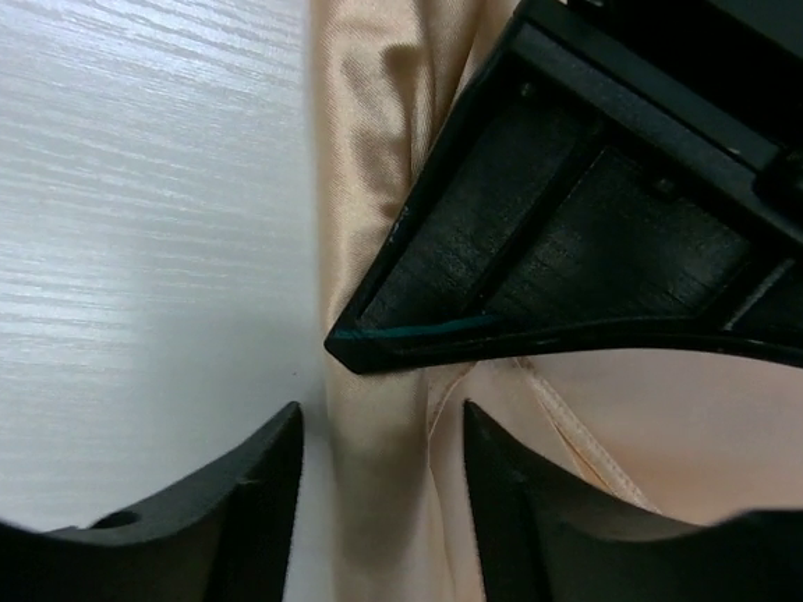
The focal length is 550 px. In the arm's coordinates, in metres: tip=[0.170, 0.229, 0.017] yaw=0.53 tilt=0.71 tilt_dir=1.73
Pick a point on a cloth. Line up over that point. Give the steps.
Cloth: pixel (697, 438)
Where the gripper would land: (373, 404)
Error right in the image ≈ 0.126 m
Error up in the image ≈ -0.029 m
Image right, in the arm's axes = (cos(yaw), sin(yaw)) = (cos(0.53), sin(0.53)) = (0.863, 0.506)
Image up, in the arm's axes = (-sin(yaw), cos(yaw)) = (-0.506, 0.863)
Move = error right * image right + error up * image up = 0.126 * (0.863, 0.506) + (-0.029) * (-0.506, 0.863) = (0.123, 0.039) m
Target = tip + move = (0.170, 0.229) + (0.123, 0.039) = (0.293, 0.268) m
Length of the move = sqrt(0.123^2 + 0.039^2) = 0.129 m
Lined up to begin with (within 0.02 m)? 0.129 >= 0.02, so no
